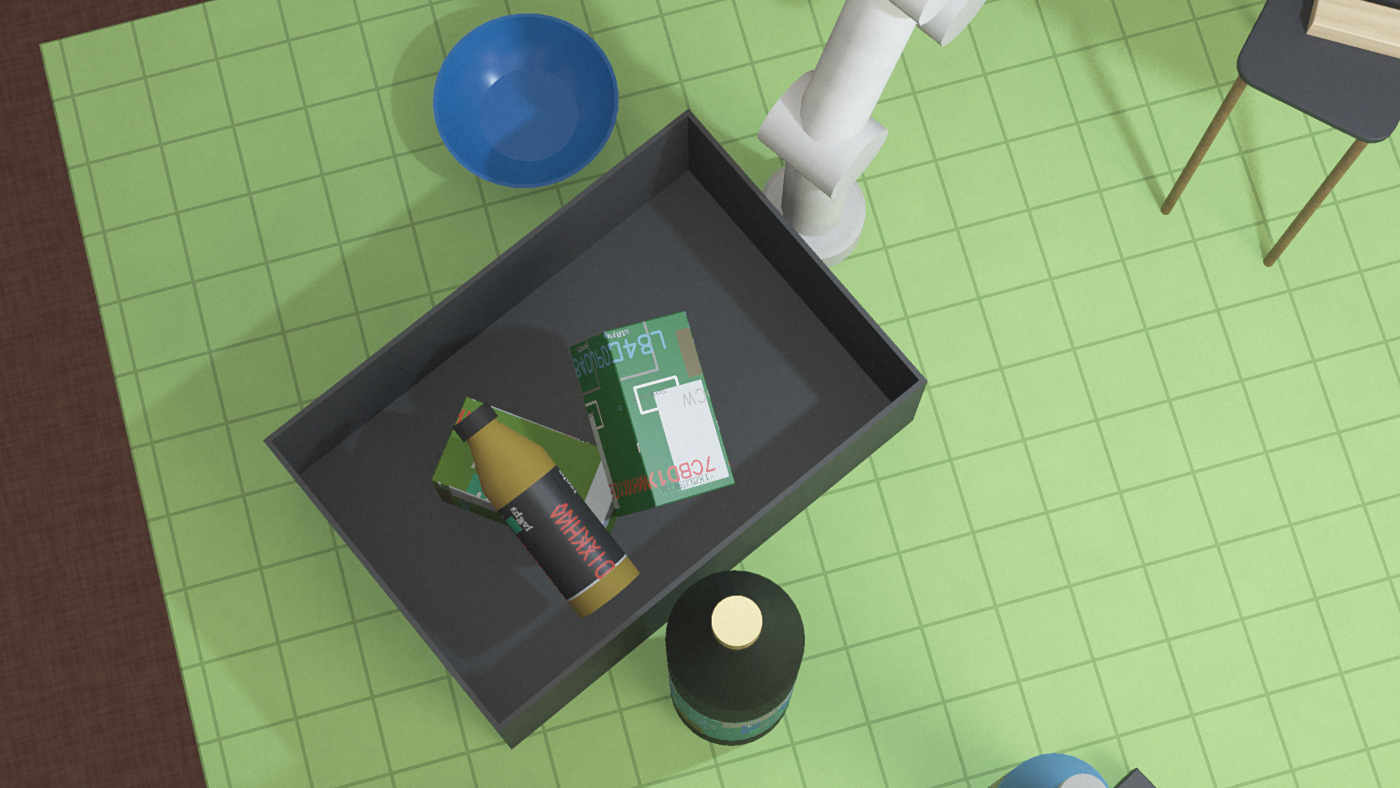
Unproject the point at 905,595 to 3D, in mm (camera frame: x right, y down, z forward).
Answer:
(149, 147, 1761)

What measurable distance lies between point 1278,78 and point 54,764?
149.3 cm

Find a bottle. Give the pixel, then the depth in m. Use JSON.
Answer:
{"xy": [733, 656], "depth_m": 1.468}

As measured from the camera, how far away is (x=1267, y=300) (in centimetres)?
181.4

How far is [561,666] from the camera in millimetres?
1746

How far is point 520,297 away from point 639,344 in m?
0.19

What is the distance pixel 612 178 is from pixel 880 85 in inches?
9.46

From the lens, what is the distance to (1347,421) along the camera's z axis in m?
1.79

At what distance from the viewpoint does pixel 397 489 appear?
1777 millimetres

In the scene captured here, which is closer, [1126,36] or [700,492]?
[700,492]

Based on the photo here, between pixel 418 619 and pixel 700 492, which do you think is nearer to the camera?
pixel 700 492

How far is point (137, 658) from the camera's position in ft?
8.12

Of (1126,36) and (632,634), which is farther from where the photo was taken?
(1126,36)

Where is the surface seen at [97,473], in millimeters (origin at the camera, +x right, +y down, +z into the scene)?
(-628, 83, 2522)

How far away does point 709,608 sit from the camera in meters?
1.48

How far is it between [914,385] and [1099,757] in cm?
30.5

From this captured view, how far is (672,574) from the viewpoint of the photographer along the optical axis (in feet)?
5.78

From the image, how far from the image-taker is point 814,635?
5.756 feet

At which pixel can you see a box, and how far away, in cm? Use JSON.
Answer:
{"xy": [651, 413], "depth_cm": 164.0}
